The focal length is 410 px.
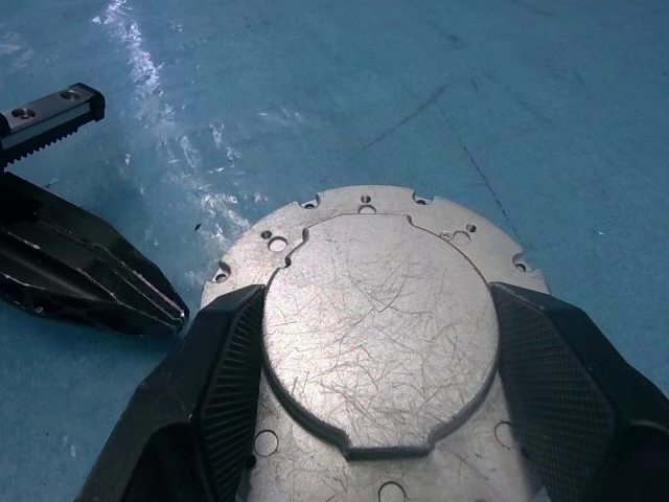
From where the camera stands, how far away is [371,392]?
3.44 inches

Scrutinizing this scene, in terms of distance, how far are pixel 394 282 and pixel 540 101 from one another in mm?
159

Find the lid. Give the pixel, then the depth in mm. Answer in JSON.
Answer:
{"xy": [376, 325], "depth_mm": 97}

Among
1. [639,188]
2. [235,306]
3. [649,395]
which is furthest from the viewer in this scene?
[639,188]

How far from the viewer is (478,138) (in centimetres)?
19.2

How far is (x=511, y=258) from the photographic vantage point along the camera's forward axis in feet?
0.37

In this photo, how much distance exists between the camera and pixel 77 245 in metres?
0.12

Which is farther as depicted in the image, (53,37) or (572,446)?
(53,37)

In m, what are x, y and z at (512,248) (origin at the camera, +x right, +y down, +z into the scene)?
(0.050, -0.001, 0.114)

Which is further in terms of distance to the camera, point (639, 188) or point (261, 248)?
point (639, 188)

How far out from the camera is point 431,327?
0.316ft

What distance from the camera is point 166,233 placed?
0.537ft

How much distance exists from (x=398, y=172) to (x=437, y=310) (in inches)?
3.81

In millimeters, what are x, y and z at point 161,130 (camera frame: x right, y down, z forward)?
(-79, -57, 191)

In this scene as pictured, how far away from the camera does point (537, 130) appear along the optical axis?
0.20m

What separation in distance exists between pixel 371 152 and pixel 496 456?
13.6cm

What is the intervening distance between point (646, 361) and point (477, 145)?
0.11m

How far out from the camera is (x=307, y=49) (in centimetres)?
22.4
